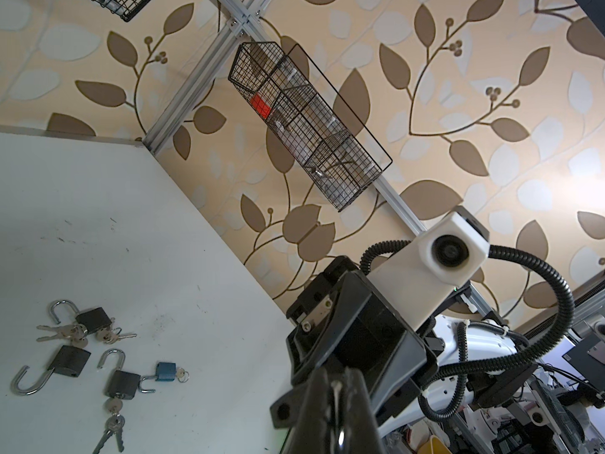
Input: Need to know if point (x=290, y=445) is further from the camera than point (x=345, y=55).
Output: no
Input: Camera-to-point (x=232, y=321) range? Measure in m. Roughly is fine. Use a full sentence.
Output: The camera sees point (x=232, y=321) at a depth of 0.62 m.
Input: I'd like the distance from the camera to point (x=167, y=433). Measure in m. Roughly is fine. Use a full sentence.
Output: Measured from the camera, point (x=167, y=433) is 0.41 m away.
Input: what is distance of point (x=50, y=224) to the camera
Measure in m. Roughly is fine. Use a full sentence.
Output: The image puts point (x=50, y=224) at a depth of 0.50 m.
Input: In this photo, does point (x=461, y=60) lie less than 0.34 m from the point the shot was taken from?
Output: no
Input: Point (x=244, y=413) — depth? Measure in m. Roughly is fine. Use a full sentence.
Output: Relative to the camera, point (x=244, y=413) sits at a depth of 0.50 m.
